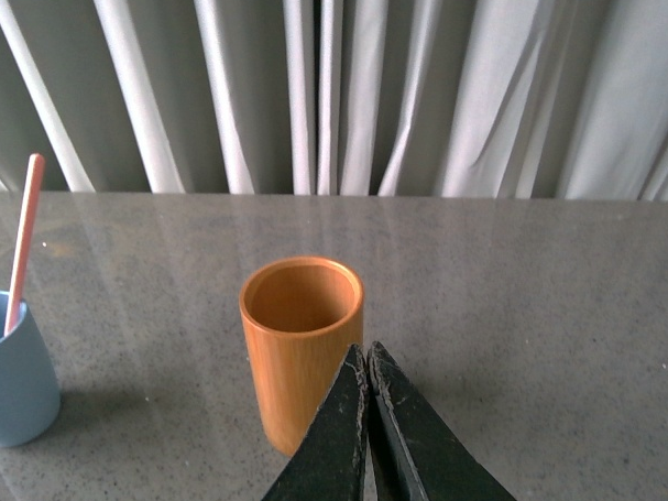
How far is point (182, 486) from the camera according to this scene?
30.3 centimetres

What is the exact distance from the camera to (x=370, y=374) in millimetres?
87

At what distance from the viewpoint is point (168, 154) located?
0.649m

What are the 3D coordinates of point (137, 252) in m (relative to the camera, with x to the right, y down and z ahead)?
(-0.252, 0.003, 0.555)

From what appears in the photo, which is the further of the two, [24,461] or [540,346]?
[540,346]

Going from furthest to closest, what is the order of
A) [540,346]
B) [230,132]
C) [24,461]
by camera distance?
[230,132] → [540,346] → [24,461]

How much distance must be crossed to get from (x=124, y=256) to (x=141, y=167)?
0.717ft

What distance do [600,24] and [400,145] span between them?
28.3cm

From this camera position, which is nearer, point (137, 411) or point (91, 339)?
point (137, 411)

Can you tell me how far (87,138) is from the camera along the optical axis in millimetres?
663

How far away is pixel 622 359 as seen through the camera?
398mm

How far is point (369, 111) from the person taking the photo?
0.590 meters

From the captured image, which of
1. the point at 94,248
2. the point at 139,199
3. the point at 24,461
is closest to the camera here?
the point at 24,461

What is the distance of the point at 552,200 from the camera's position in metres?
0.653

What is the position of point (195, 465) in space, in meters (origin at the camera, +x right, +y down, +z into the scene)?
(-0.102, 0.158, 0.317)

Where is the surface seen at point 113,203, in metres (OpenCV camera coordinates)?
(-0.338, -0.073, 0.666)

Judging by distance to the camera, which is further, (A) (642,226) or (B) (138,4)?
(A) (642,226)

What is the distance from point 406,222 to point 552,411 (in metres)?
0.313

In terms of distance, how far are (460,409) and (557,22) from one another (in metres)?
0.457

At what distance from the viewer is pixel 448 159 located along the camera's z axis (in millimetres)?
648

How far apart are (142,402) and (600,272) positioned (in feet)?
1.649

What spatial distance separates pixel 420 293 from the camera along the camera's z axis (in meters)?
0.479

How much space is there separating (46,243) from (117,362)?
27.7 cm
